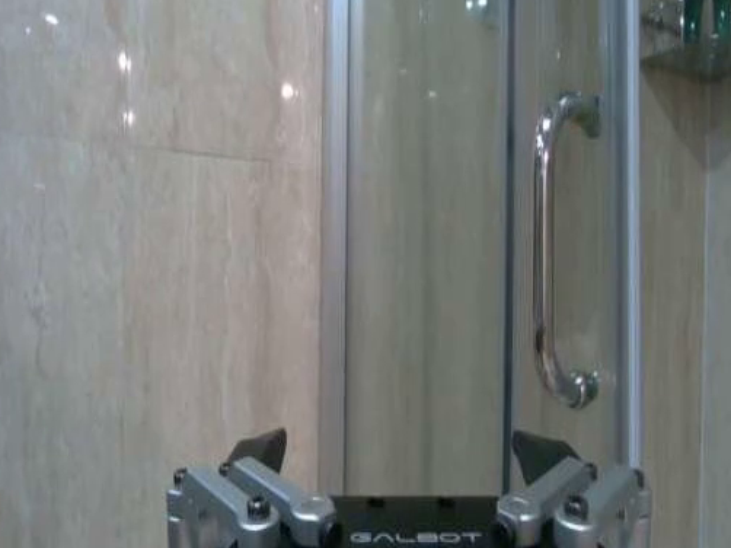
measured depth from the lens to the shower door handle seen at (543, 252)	31 cm
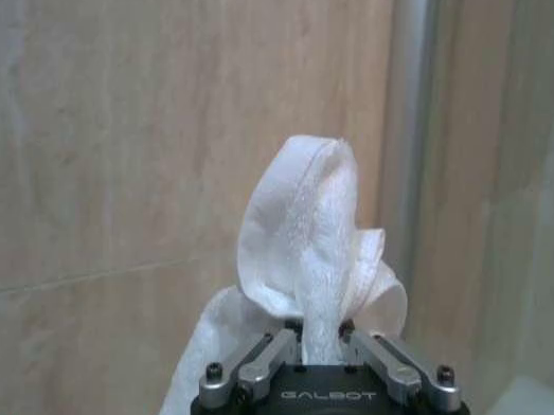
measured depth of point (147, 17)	25 cm
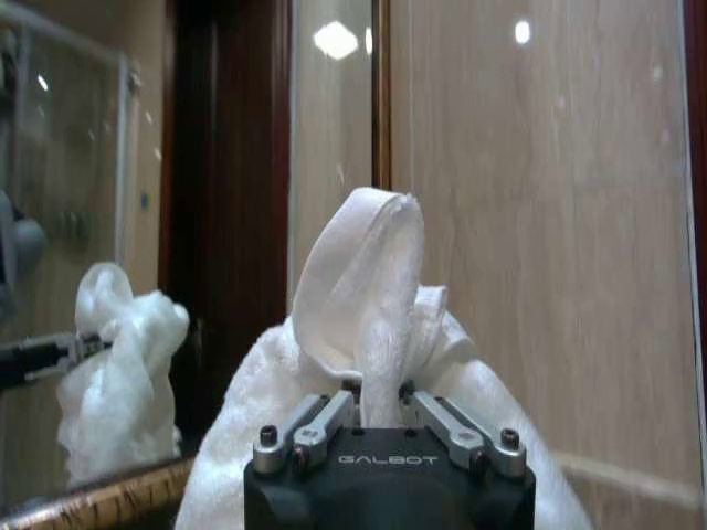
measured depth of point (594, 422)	49 cm
